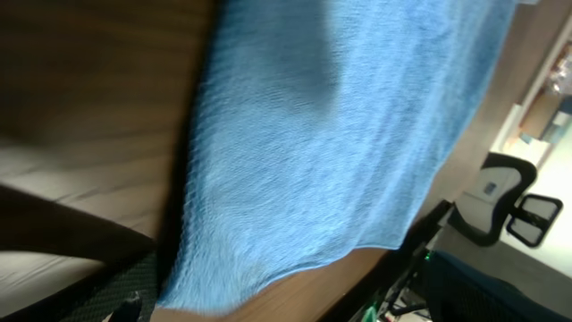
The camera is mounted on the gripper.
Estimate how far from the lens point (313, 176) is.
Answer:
14.6 cm.
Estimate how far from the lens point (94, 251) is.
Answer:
8.1 cm.
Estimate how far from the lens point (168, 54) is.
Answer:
7.1 cm.
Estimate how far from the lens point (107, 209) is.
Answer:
7.9 cm.
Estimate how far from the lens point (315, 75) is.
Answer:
11.2 cm.
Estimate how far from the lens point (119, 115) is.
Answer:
7.0 cm.
